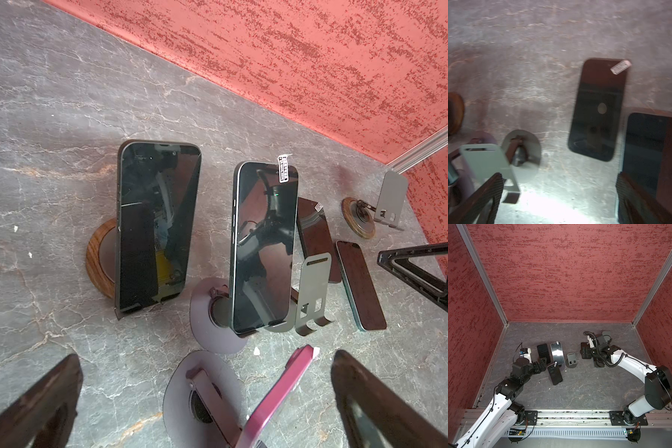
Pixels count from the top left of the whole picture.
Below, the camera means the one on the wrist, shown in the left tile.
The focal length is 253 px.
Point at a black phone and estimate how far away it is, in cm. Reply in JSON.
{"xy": [157, 225], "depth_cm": 21.8}
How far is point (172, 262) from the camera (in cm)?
24.4
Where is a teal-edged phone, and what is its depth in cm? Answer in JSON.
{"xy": [358, 285], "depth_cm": 44.1}
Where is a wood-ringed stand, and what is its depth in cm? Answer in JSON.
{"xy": [99, 263], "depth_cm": 26.1}
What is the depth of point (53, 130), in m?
0.31
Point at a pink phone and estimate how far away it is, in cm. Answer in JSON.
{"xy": [277, 396], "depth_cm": 14.0}
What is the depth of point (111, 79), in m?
0.39
